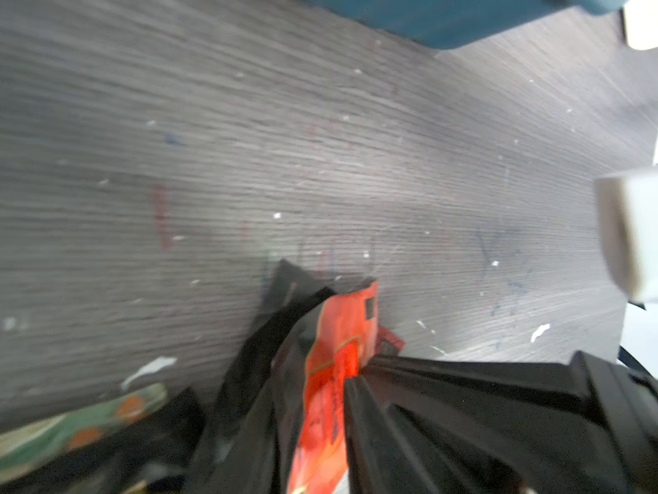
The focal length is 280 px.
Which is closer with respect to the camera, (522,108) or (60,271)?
(60,271)

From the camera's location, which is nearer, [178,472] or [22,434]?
[22,434]

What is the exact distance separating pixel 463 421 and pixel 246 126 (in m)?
0.12

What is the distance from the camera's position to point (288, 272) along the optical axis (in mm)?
112

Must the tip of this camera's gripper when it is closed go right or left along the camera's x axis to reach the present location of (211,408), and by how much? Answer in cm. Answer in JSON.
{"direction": "left", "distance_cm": 3.6}

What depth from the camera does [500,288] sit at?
8.46 inches

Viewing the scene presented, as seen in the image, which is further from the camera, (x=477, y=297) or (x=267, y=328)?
(x=477, y=297)

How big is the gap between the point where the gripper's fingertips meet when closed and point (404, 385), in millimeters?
36

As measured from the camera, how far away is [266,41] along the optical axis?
94mm

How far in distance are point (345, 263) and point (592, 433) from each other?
3.47 inches

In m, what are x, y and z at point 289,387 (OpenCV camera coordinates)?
(-0.013, 0.041, 0.086)

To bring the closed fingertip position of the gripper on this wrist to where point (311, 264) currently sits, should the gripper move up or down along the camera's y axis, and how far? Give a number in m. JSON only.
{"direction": "up", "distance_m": 0.041}

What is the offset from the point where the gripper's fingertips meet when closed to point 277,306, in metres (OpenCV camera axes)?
(-0.014, -0.025, 0.015)

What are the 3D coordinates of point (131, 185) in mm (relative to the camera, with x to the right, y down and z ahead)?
(-59, -17, 78)

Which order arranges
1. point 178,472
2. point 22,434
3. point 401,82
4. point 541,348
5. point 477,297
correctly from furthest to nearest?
point 541,348 > point 477,297 > point 401,82 > point 178,472 > point 22,434

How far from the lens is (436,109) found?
0.490 ft

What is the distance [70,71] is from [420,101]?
0.455 ft

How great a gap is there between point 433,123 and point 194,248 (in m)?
0.13

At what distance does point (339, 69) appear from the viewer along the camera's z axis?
0.11 m

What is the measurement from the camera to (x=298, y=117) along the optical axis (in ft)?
0.34

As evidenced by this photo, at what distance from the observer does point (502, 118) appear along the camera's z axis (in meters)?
0.19

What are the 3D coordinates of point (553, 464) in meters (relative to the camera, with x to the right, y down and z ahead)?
(0.056, 0.051, 0.075)

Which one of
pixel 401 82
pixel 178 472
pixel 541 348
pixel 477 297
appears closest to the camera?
pixel 178 472

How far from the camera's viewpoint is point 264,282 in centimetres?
10.7

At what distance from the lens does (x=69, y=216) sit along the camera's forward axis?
71 millimetres

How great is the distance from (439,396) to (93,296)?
113 mm

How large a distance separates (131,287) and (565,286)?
0.35m
